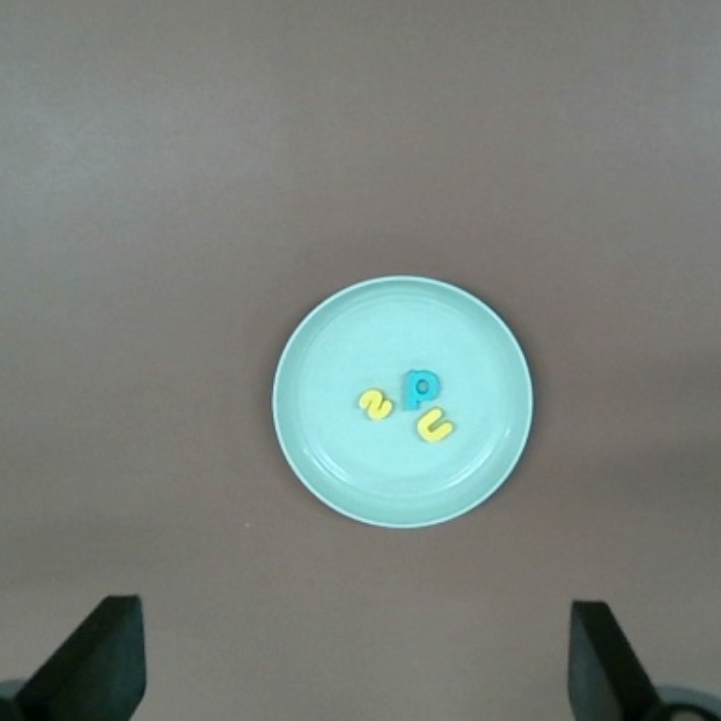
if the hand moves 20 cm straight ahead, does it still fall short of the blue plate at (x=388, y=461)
Yes.
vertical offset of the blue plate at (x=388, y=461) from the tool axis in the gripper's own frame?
Down: 7.5 cm.
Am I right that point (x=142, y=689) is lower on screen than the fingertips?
Yes.
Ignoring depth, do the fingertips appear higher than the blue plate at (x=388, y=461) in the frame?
No.
